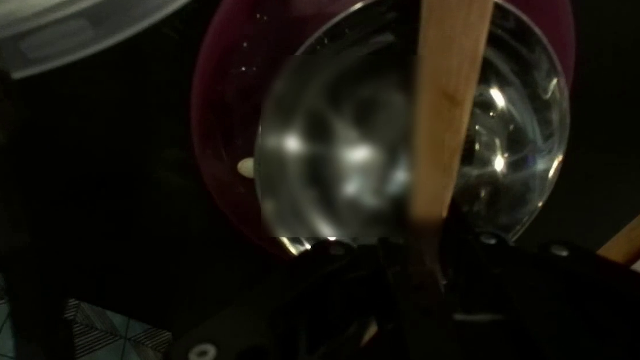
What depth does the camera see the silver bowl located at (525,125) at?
About 15.5 cm

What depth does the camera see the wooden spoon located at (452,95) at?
About 10.9 cm

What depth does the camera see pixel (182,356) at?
About 8.3 cm

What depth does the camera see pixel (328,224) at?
About 17.0 cm

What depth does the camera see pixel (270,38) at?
About 18.1 cm

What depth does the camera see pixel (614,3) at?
About 21.2 cm

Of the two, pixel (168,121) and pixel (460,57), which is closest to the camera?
Pixel (460,57)

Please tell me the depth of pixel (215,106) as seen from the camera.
About 18.5 cm

